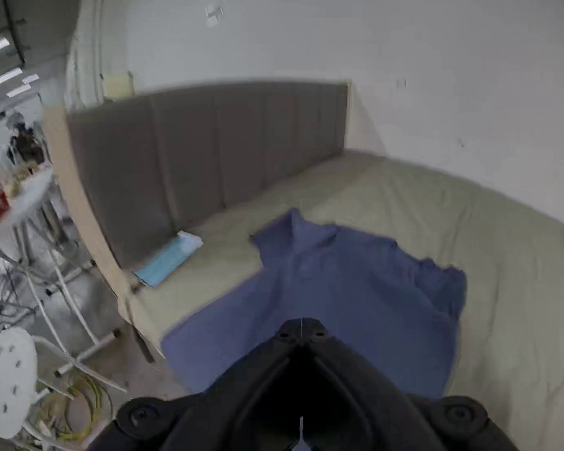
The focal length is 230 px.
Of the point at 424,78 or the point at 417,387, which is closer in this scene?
the point at 417,387

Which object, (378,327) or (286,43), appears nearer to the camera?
(378,327)

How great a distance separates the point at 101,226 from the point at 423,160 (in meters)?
1.230

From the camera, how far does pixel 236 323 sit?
0.327 meters

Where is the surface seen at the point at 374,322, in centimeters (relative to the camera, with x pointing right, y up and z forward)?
(14.1, -15.1, 31.8)

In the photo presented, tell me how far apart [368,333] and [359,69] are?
114.7 centimetres

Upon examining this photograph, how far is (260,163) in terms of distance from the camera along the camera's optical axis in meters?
0.678

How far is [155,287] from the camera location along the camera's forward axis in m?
0.384

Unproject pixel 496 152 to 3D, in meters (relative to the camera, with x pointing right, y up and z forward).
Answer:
(0.947, 0.334, 0.694)

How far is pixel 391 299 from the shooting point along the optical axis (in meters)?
0.350

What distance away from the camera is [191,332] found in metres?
0.311

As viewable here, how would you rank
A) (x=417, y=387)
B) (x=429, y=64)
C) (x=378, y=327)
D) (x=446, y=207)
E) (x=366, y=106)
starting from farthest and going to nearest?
(x=366, y=106), (x=429, y=64), (x=446, y=207), (x=378, y=327), (x=417, y=387)

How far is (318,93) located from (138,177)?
70.0cm

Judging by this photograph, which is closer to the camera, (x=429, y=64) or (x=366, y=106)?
(x=429, y=64)

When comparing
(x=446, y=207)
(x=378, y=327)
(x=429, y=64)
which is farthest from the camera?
(x=429, y=64)

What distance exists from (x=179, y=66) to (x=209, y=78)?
50.8cm

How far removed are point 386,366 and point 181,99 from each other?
0.590m

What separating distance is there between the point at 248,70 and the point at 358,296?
5.045 feet

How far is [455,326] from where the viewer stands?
285 mm

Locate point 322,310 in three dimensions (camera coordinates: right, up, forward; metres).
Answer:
(0.062, -0.135, 0.347)

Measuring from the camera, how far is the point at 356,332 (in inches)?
12.11

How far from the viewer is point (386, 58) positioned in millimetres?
819

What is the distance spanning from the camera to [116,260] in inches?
15.49
